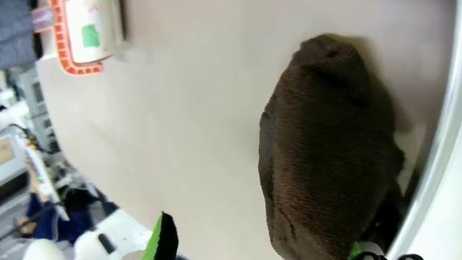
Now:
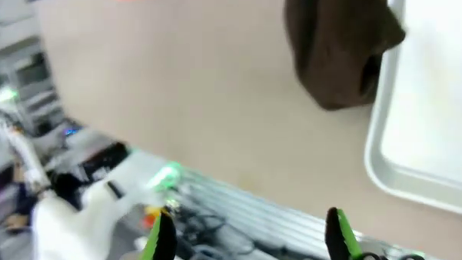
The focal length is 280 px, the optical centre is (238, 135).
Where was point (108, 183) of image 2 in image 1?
[99, 236]
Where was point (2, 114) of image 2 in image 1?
[19, 127]
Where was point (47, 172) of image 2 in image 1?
[58, 189]
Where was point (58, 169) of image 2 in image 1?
[71, 185]
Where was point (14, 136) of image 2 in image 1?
[30, 149]
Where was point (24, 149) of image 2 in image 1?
[38, 163]
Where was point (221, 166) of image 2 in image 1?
[204, 258]
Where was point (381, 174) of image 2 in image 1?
out of view
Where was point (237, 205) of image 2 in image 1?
out of view
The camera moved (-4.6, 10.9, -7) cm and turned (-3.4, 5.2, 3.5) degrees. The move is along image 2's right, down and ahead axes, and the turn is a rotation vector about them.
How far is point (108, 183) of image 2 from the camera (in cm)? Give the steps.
In image 1: (99, 236)
Lens distortion: too large to triangulate
Depth by eye ≈ 65.0 cm
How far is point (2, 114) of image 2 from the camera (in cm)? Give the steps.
In image 1: (19, 127)
Lens distortion: too large to triangulate
Depth by eye ≈ 168.1 cm
